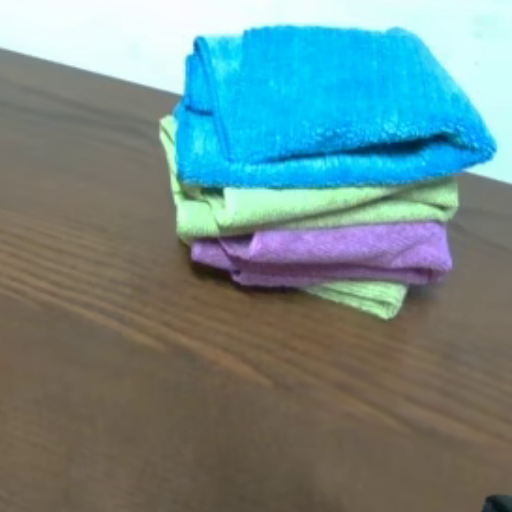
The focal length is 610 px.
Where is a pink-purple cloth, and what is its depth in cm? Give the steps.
Location: (392, 252)
Edge pixels: (192, 259), (449, 251)
Apparent span = sqrt((449 - 192)**2 + (259 - 251)**2) = 257 px
Physical span ~ 15.0 cm
Depth = focal length * physical span / apparent span = 610 * 15.0 / 257 = 35.6 cm
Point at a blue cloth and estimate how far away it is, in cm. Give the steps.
Location: (321, 107)
Edge pixels: (179, 106), (471, 106)
Apparent span = 471 - 179 = 292 px
Physical span ~ 15.9 cm
Depth = focal length * physical span / apparent span = 610 * 15.9 / 292 = 33.2 cm
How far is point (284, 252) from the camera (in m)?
0.335
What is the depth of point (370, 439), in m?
0.310
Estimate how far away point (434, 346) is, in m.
0.373
